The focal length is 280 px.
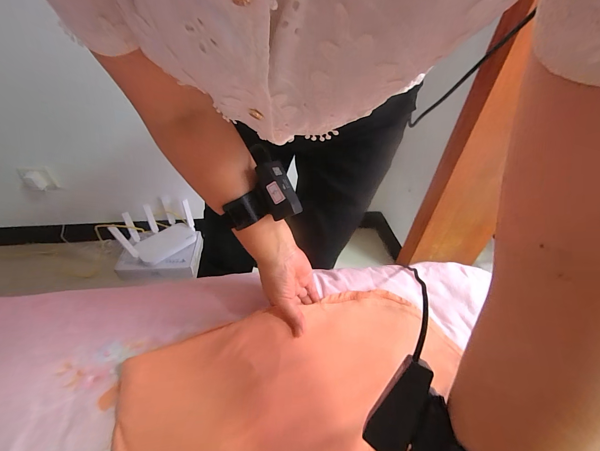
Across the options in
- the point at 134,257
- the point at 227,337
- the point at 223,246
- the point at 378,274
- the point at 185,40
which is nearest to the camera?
the point at 185,40

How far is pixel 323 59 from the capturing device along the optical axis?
0.16 meters

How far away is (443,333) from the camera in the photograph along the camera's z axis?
1.349ft

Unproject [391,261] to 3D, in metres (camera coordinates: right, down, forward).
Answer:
(0.401, 0.157, 1.210)

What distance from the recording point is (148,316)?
0.41 metres

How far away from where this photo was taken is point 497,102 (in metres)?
0.66

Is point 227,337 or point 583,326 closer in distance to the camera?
point 583,326

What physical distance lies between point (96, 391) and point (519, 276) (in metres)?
0.45

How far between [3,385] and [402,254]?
1058mm

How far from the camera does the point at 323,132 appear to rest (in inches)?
8.64

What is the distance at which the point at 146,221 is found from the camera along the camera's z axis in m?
1.07

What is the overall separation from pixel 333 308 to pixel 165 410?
24.5cm

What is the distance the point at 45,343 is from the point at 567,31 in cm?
57.3

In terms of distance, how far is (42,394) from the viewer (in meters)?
0.33

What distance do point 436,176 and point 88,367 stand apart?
93.4 cm

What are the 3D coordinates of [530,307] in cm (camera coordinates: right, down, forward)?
(12.6, 4.5, 15.1)

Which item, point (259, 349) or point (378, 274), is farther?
point (378, 274)

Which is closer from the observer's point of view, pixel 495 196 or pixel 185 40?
pixel 185 40

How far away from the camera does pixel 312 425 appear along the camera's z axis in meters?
0.31

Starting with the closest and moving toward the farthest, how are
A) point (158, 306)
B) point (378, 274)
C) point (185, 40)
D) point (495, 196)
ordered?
point (185, 40) → point (158, 306) → point (378, 274) → point (495, 196)

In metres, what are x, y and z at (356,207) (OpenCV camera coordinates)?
(0.105, -0.033, 0.509)

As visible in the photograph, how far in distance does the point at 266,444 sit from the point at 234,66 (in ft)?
1.14

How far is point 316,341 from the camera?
0.37m
